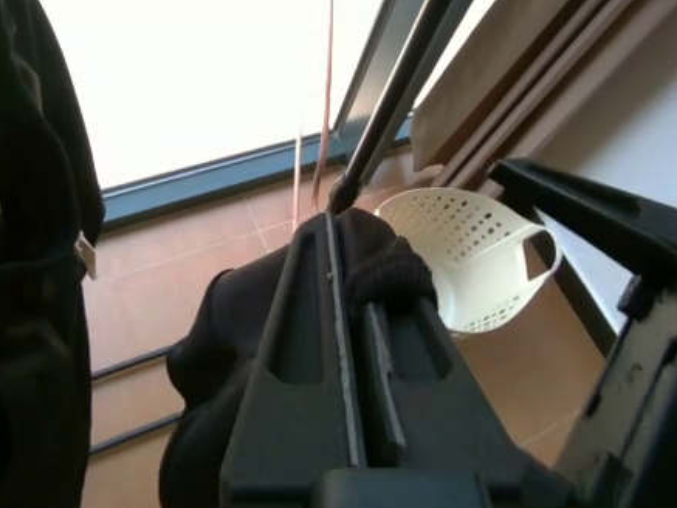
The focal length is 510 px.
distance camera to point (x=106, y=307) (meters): 1.2
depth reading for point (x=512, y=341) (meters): 1.4
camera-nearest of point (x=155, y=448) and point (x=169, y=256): point (x=155, y=448)
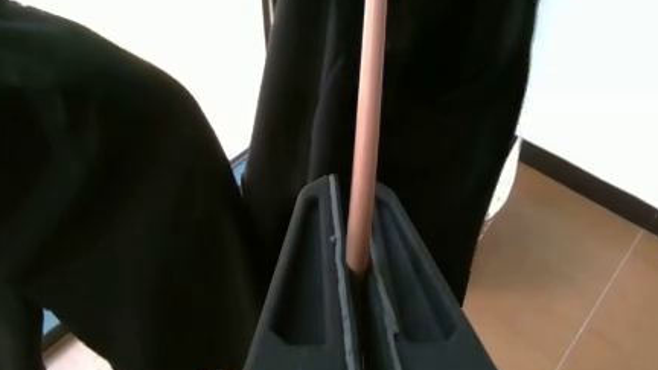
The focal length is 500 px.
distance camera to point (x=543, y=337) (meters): 1.2
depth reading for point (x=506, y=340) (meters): 1.2
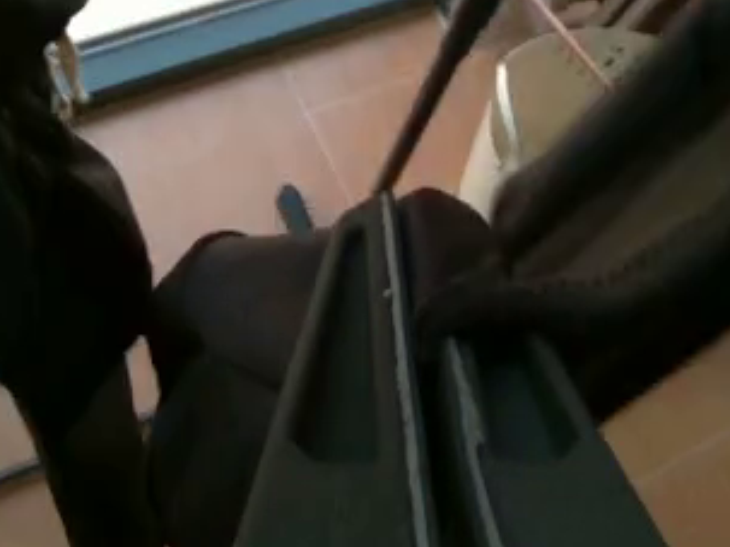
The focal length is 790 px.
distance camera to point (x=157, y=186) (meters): 1.3
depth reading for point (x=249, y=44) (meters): 1.4
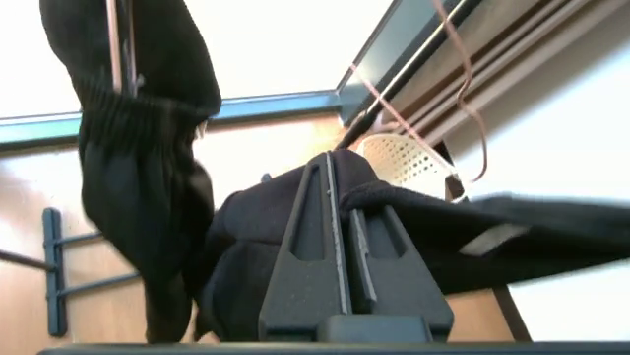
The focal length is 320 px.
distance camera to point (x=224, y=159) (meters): 1.3
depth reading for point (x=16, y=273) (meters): 1.0
